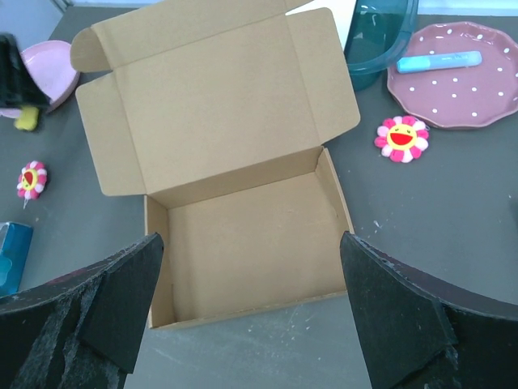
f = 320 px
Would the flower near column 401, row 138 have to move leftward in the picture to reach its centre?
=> yes
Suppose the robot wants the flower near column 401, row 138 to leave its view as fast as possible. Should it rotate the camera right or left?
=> left
